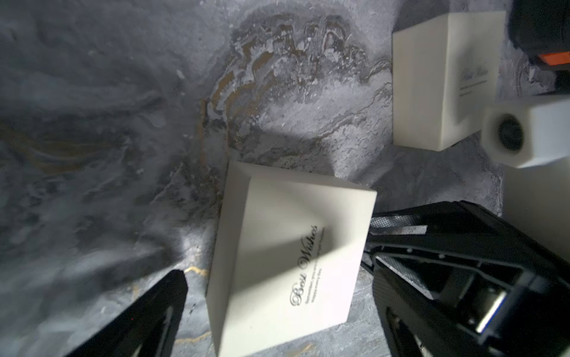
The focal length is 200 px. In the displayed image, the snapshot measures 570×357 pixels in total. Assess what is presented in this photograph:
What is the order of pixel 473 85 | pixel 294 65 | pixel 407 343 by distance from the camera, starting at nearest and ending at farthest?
pixel 407 343 → pixel 294 65 → pixel 473 85

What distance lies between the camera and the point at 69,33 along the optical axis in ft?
0.240

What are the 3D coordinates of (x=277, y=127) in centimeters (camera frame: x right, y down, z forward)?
(-0.2, -2.3, 11.8)

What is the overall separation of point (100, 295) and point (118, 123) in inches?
2.98

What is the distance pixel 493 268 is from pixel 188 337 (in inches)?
7.36

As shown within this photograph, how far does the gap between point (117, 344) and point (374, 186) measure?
6.78 inches

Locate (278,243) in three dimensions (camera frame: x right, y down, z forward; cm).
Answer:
(-0.1, 3.1, 8.9)

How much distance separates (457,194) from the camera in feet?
0.803

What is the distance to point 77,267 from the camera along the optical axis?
8.7cm

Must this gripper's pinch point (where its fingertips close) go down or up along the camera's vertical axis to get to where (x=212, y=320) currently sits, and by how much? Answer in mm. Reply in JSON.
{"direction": "down", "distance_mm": 20}

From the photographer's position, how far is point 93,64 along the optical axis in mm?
77

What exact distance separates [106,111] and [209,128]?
4.1 centimetres

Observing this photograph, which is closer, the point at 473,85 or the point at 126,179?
the point at 126,179

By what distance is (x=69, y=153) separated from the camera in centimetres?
7.9

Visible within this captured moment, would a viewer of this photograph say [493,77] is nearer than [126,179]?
No

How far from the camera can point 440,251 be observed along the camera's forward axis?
0.422 feet

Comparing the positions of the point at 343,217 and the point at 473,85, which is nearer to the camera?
the point at 343,217

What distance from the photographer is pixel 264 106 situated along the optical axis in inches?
4.40

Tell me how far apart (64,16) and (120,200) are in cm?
6.7

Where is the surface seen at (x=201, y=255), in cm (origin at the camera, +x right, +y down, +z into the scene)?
(-4.4, 4.5, 11.1)

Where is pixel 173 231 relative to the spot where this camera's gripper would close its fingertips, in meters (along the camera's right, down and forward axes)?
(-0.055, -0.021, 0.007)

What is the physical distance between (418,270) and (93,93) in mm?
210

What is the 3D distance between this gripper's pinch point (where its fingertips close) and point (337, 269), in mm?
34

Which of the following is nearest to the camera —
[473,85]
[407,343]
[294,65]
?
[407,343]

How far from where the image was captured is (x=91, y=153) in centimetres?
8.2

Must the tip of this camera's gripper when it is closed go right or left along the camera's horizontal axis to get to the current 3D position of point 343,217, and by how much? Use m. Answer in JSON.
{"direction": "right", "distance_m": 0.032}

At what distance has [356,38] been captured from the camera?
132 millimetres
